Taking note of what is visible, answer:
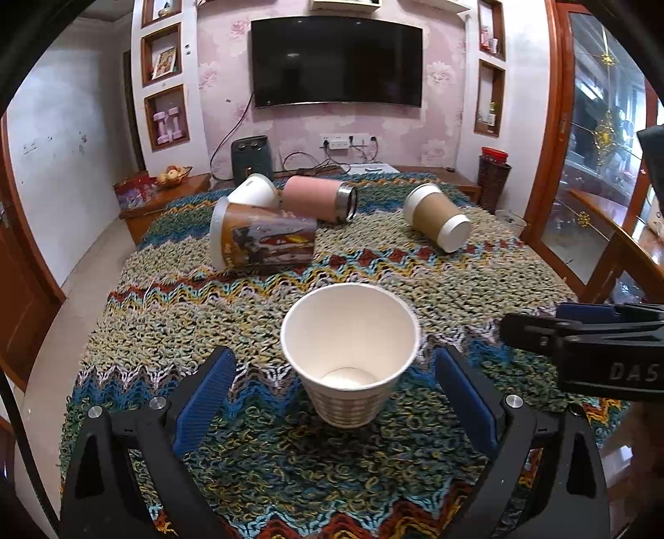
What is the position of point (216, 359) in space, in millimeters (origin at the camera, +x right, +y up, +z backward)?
(-49, -34, -95)

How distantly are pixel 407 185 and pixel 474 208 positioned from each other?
0.152 meters

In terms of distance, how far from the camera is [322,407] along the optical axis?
13.7cm

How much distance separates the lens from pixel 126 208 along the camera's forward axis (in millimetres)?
981

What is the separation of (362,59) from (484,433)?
1734 millimetres

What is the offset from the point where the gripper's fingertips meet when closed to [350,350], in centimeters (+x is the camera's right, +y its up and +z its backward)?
(1.3, -1.9, -5.4)

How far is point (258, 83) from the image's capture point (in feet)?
3.687

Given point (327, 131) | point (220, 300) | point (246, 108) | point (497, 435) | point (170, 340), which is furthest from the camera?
point (327, 131)

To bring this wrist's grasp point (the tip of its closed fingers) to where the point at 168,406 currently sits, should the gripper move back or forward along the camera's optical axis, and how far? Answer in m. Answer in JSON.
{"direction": "back", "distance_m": 0.067}

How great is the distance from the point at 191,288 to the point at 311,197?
0.674 feet

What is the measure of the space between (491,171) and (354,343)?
69.23 inches

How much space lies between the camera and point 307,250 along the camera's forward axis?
0.904 feet

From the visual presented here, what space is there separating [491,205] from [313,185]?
1.699 meters

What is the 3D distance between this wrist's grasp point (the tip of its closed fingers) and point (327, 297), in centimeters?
3.3

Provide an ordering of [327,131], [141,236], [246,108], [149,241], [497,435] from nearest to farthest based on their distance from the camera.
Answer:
[497,435], [149,241], [141,236], [246,108], [327,131]

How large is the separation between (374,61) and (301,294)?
5.326 feet

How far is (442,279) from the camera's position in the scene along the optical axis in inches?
11.01

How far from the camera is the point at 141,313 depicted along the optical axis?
24.4cm

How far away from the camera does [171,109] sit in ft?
3.496

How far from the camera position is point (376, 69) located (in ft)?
3.834

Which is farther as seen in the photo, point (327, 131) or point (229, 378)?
point (327, 131)

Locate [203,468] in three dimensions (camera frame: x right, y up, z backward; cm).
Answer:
(-9.4, -13.9, -12.8)

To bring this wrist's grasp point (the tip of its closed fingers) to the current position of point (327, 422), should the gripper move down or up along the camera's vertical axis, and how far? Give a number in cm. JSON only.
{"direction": "down", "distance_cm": 6.8}

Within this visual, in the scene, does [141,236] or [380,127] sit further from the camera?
[380,127]

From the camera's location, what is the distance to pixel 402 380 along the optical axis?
189 mm

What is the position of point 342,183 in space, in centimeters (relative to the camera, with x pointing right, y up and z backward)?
(1.3, 13.5, -34.8)

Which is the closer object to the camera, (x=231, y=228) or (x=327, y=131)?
(x=231, y=228)
